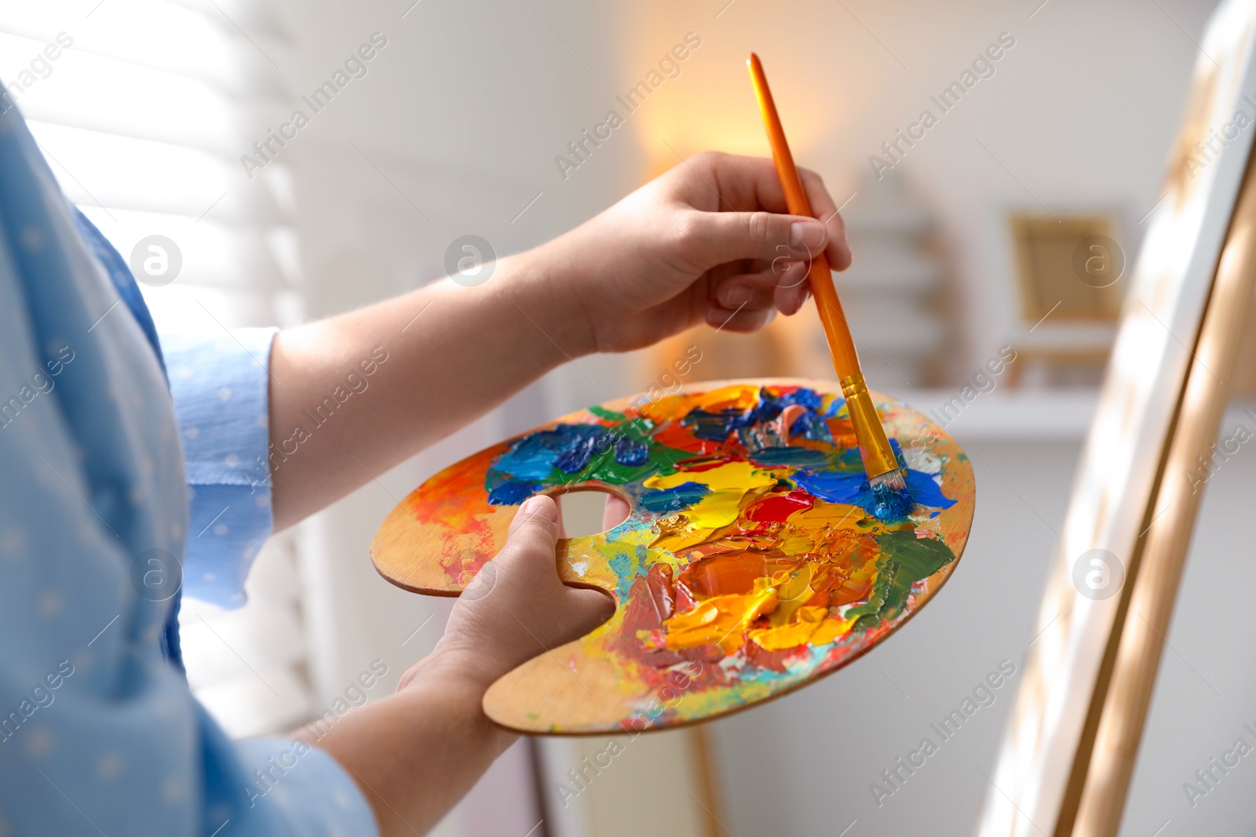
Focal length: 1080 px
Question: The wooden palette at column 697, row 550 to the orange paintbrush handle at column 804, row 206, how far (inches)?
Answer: Approx. 7.3 inches.

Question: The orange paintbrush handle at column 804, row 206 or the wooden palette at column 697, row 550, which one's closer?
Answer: The wooden palette.

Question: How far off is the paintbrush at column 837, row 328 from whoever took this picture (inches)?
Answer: Approx. 19.4 inches.

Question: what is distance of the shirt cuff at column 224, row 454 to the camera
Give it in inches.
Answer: Approx. 19.8 inches.

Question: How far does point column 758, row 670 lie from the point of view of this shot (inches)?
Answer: Approx. 14.8 inches.

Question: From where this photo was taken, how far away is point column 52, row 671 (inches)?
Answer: Approx. 12.2 inches.

